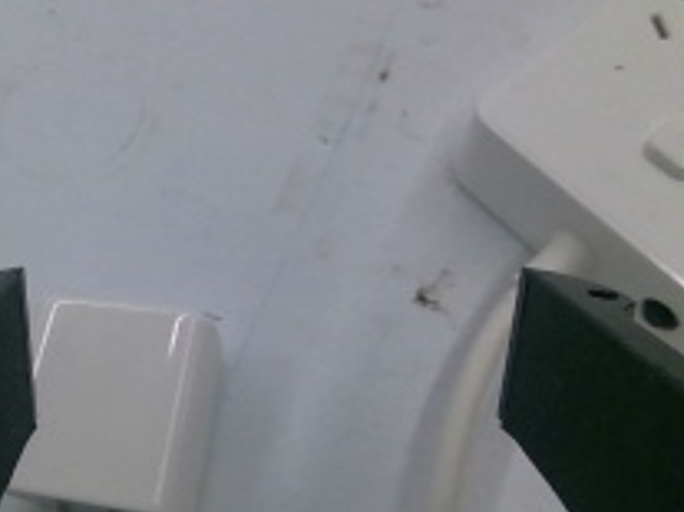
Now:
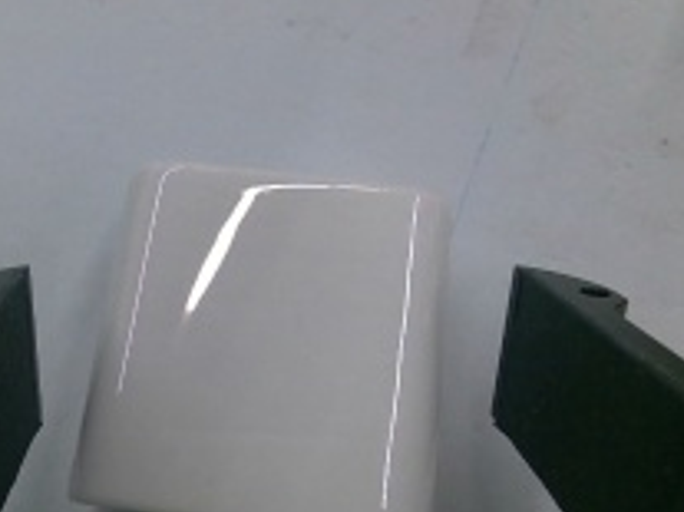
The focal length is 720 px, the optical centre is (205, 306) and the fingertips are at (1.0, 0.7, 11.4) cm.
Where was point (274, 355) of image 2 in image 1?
[100, 407]
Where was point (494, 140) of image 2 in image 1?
[285, 269]
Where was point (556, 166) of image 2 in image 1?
[324, 285]
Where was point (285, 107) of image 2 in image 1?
[155, 251]
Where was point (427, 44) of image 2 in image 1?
[250, 205]
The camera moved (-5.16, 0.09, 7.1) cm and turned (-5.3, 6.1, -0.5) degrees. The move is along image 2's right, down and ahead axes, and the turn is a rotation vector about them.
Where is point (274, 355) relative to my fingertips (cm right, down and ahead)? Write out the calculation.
Same point in image 1: (100, 407)
Lens distortion: small
With the camera's turn undone = (100, 407) rotated by (5.3, -6.1, 0.5) degrees = (21, 340)
Parallax in x = 21 - 274 = -253 px
Pixels from centre = 21 - 205 = -184 px
Depth = (focal length * move right - pixels from centre * move ahead) / parallax = (720 * (-5.16) - (-184) * 7.1) / (-253) = (-3715.2 - (-1306.4)) / (-253) = -2408.8 / (-253) = 9.5 cm
Right of the camera = (x - centre x) * depth / focal length = (274 - 205) * 9.5 / 720 = 0.9 cm
Down from the camera = (y - centre y) * depth / focal length = (355 - 306) * 9.5 / 720 = 0.6 cm
Offset = (right, down, depth) - fingertips = (0.9, 0.6, 9.5) - (1.0, 0.7, 11.4) = (-0.1, -0.1, -1.9) cm
If I closed now, would that point be between the fingertips? yes
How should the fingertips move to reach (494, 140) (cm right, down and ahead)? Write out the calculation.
Same point in image 1: (285, 269)
Lens distortion: small
With the camera's turn undone = (285, 269) rotated by (5.3, -6.1, 0.5) degrees = (209, 202)
Parallax in x = 209 - 494 = -285 px
Pixels from centre = 209 - 205 = 4 px
Depth = (focal length * move right - pixels from centre * move ahead) / parallax = (720 * (-5.16) - 4 * 7.1) / (-285) = (-3715.2 - 28.4) / (-285) = -3743.6 / (-285) = 13.1 cm
Right of the camera = (x - centre x) * depth / focal length = (494 - 205) * 13.1 / 720 = 5.3 cm
Down from the camera = (y - centre y) * depth / focal length = (140 - 306) * 13.1 / 720 = -3.0 cm
Offset = (right, down, depth) - fingertips = (5.3, -3.0, 13.1) - (1.0, 0.7, 11.4) = (4.3, -3.7, 1.7) cm
If I closed now, would that point be between the fingertips? no
